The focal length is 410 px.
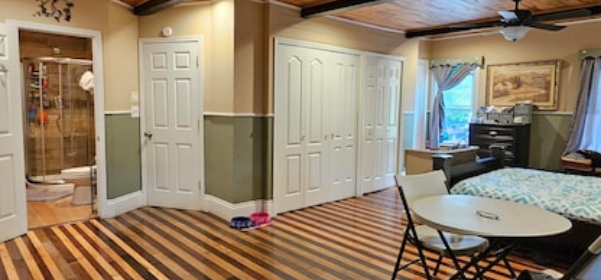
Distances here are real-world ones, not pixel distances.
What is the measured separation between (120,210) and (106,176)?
0.42 metres

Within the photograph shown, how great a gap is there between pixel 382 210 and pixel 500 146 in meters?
2.23

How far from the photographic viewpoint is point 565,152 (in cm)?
569

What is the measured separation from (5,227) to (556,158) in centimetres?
671

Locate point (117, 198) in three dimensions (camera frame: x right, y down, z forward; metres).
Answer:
(-2.01, 0.64, 4.43)

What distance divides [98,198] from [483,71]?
19.2ft

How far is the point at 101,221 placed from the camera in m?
4.21

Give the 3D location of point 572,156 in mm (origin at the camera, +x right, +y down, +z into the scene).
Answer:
(3579, 215, 5508)

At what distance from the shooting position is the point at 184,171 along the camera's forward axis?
462 cm

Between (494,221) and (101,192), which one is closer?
(494,221)

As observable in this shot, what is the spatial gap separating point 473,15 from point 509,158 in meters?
2.13

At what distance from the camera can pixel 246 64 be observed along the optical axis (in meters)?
4.27

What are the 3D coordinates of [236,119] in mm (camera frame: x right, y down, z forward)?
(-681, -222, 4266)

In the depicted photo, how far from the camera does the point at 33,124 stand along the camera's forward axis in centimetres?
604

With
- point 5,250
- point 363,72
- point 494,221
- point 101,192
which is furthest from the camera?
point 363,72

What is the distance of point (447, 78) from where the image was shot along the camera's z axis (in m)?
7.08

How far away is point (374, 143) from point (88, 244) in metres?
3.76

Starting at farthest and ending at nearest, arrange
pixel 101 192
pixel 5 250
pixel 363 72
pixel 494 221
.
pixel 363 72 → pixel 101 192 → pixel 5 250 → pixel 494 221

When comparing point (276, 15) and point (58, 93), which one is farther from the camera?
point (58, 93)

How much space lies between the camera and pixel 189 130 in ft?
14.9

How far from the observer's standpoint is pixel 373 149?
5781 millimetres

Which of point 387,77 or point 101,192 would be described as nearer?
point 101,192

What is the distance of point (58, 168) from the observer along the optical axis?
623cm
